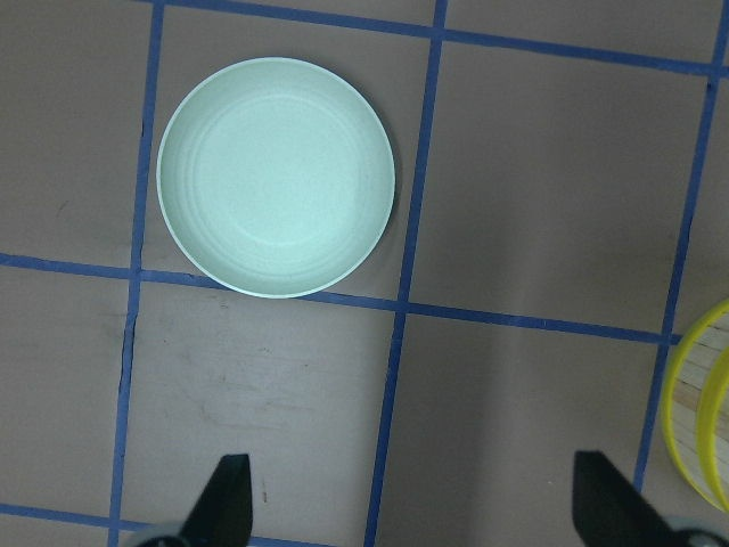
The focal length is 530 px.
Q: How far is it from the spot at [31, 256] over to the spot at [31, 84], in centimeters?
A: 15.2
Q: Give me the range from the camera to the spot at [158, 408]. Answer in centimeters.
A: 48.9
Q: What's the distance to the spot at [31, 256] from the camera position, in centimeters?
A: 47.6
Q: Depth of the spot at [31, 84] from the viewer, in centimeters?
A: 46.1
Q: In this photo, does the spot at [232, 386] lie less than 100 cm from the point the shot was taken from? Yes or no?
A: yes
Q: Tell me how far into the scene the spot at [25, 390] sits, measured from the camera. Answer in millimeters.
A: 487
